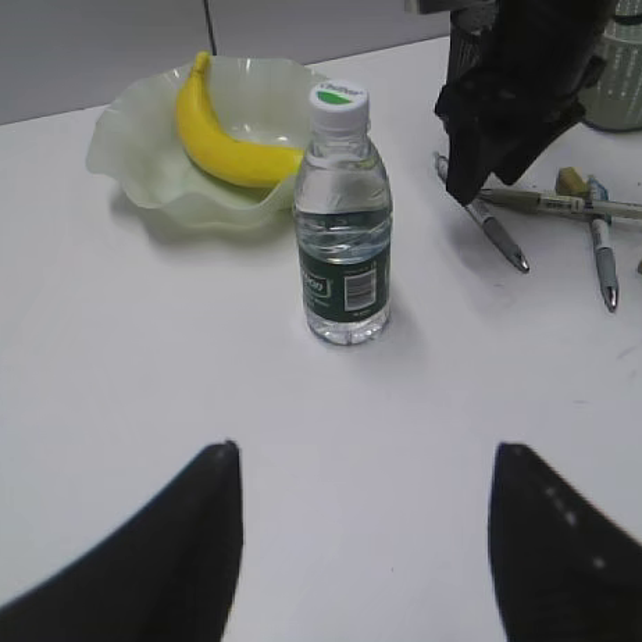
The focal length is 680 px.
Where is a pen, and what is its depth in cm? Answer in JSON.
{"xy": [495, 232], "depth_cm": 51.1}
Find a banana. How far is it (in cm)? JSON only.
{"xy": [242, 163], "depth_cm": 53.8}
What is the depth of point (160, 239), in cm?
53.1
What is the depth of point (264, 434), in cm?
40.7
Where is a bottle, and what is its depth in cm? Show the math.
Position in the image: (341, 195)
Edges: (293, 212), (391, 212)
Span in the image = 391 - 293 = 98 px
True span ≈ 5.5 cm
Depth = focal length * true span / span in the image = 680 * 5.5 / 98 = 38.2 cm
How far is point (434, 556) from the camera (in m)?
0.353
